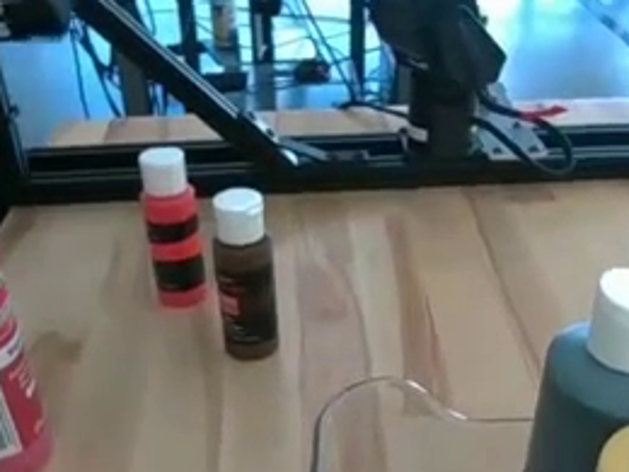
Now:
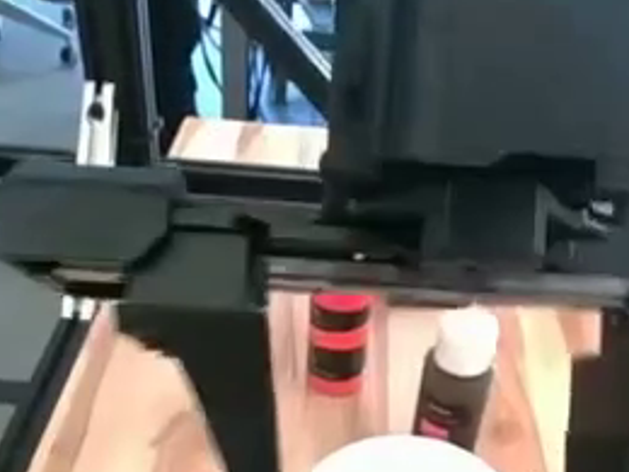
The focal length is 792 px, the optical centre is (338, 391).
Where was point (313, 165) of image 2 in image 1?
[175, 139]
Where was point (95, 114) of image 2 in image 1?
out of view
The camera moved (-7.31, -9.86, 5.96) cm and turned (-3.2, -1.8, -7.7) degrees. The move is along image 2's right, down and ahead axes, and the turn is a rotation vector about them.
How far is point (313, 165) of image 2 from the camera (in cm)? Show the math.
Match in image 1: (175, 139)
Lens distortion: small
Without the rotation = (175, 139) rotated by (3.2, 1.8, 7.7) degrees = (236, 73)
Shift in y = 73 - 165 = -92 px
Pixels from centre = 73 - 391 = -318 px
Depth = (focal length * move down - pixels from centre * move ahead) / shift = (792 * (-9.86) - (-318) * 5.96) / (-92) = (-7809.12 - (-1895.28)) / (-92) = -5913.84 / (-92) = 64.3 cm
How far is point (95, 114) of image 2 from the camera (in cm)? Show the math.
Match in image 1: out of view, so can't triangulate
Estimated depth: about 51.0 cm
